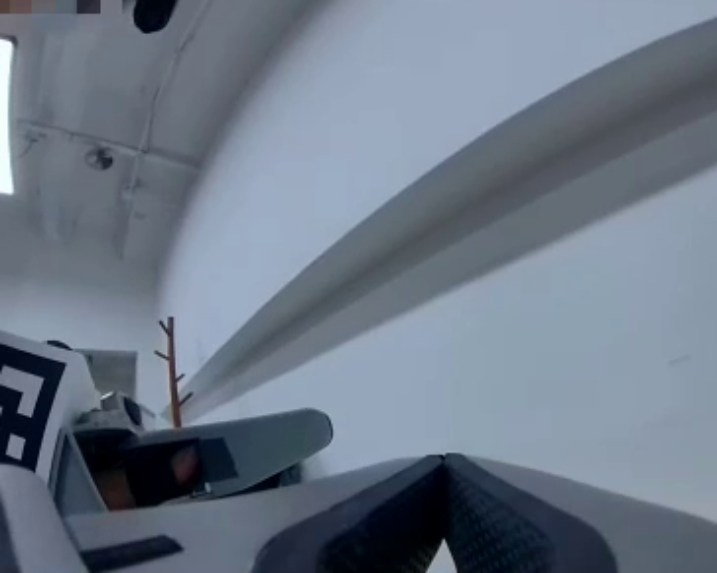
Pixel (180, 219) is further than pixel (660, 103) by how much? Pixel (180, 219) sits deeper in the scene than pixel (660, 103), by 217.2 cm.
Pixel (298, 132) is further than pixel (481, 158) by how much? Pixel (298, 132) sits deeper in the scene than pixel (481, 158), by 54.7 cm.
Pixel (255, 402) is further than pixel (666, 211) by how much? Pixel (255, 402) sits deeper in the scene than pixel (666, 211), by 96.9 cm.
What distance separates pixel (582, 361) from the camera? In this image, the depth of pixel (582, 361) is roughly 39.4 cm.
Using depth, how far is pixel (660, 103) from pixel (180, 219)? The direct distance between pixel (660, 103) and pixel (180, 219) works out to 300.7 cm.
